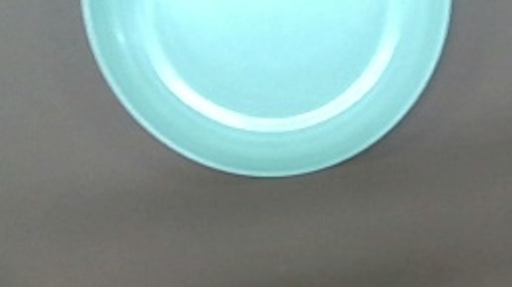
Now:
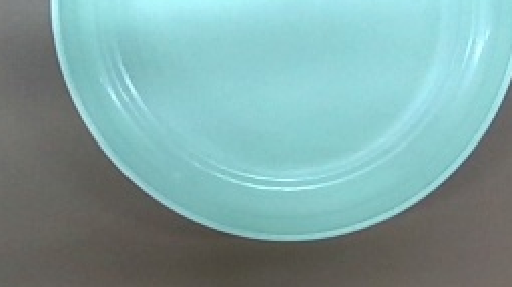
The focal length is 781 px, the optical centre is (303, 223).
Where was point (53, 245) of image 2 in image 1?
[94, 195]
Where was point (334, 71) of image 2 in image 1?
[307, 39]
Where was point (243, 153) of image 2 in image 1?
[239, 110]
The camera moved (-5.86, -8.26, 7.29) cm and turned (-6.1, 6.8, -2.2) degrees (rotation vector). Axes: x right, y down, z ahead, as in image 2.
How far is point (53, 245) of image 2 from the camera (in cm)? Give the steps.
Match in image 1: (94, 195)
Lens distortion: small
With the camera's turn undone = (94, 195) rotated by (6.1, -6.8, 2.2) degrees = (-9, 98)
Disparity in y = 98 - 245 = -147 px
Pixels from centre = 98 - 223 = -125 px
Depth = (focal length × move down - pixels from centre × move ahead) / disparity = (781 × (-8.26) - (-125) × 7.29) / (-147) = (-6451.06 - (-911.25)) / (-147) = -5539.81 / (-147) = 37.7 cm
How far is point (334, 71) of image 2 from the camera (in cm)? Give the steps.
Match in image 1: (307, 39)
Lens distortion: small
With the camera's turn undone = (307, 39) rotated by (6.1, -6.8, 2.2) degrees = (222, -54)
Disparity in y = -54 - 71 = -125 px
Pixels from centre = -54 - 223 = -277 px
Depth = (focal length × move down - pixels from centre × move ahead) / disparity = (781 × (-8.26) - (-277) × 7.29) / (-125) = (-6451.06 - (-2019.33)) / (-125) = -4431.73 / (-125) = 35.5 cm
